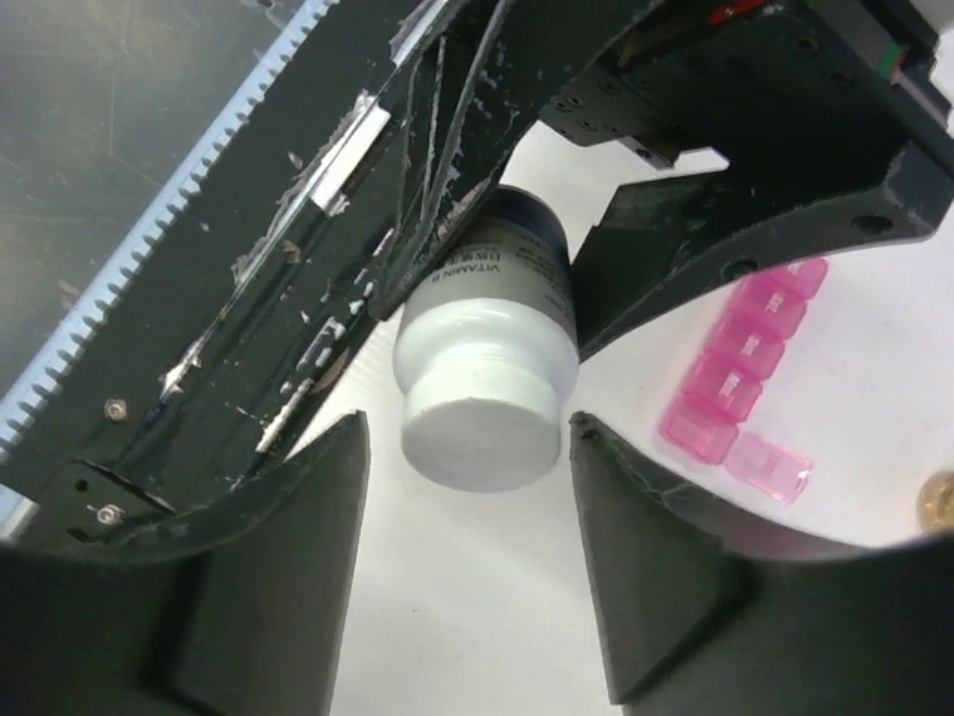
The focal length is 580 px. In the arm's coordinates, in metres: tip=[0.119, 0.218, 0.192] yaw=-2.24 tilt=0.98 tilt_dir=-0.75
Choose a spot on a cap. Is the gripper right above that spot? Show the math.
Cap: at (482, 416)
Going straight down, the gripper lands at: (469, 425)
Offset right in the picture ≈ 0.000 m
Offset up in the picture ≈ 0.003 m
Picture right, in the arm's axes = (cos(yaw), sin(yaw)) = (cos(-2.24), sin(-2.24)) = (-0.620, -0.784)
Picture up, in the arm's axes = (-sin(yaw), cos(yaw)) = (0.784, -0.620)
Move = offset right * picture right + offset up * picture up = 0.000 * (-0.620, -0.784) + 0.003 * (0.784, -0.620) = (0.002, -0.002) m
Target = tip + move = (0.119, 0.218) + (0.002, -0.002) = (0.121, 0.216) m
Distance to move = sqrt(0.002^2 + (-0.002)^2) = 0.003 m
Lined up (within 0.02 m)? 0.003 < 0.02, so yes
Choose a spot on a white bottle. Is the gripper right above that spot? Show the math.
White bottle: at (485, 349)
Going straight down, the gripper lands at: (469, 425)
Offset right in the picture ≈ 0.002 m
Offset up in the picture ≈ 0.018 m
Picture right, in the arm's axes = (cos(yaw), sin(yaw)) = (cos(-2.24), sin(-2.24)) = (-0.620, -0.784)
Picture up, in the arm's axes = (-sin(yaw), cos(yaw)) = (0.784, -0.620)
Move = offset right * picture right + offset up * picture up = 0.002 * (-0.620, -0.784) + 0.018 * (0.784, -0.620) = (0.013, -0.013) m
Target = tip + move = (0.119, 0.218) + (0.013, -0.013) = (0.132, 0.205) m
Distance to move = sqrt(0.013^2 + (-0.013)^2) = 0.018 m
Lined up (within 0.02 m)? 0.018 < 0.02, so yes
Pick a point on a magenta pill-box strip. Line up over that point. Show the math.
Magenta pill-box strip: at (720, 391)
Going straight down, the gripper lands at: (469, 425)
Offset right in the picture ≈ 0.163 m
Offset up in the picture ≈ 0.015 m
Picture right, in the arm's axes = (cos(yaw), sin(yaw)) = (cos(-2.24), sin(-2.24)) = (-0.620, -0.784)
Picture up, in the arm's axes = (-sin(yaw), cos(yaw)) = (0.784, -0.620)
Move = offset right * picture right + offset up * picture up = 0.163 * (-0.620, -0.784) + 0.015 * (0.784, -0.620) = (-0.089, -0.137) m
Target = tip + move = (0.119, 0.218) + (-0.089, -0.137) = (0.030, 0.081) m
Distance to move = sqrt((-0.089)^2 + (-0.137)^2) = 0.163 m
Lined up before the move (within 0.02 m)? 0.163 >= 0.02, so no
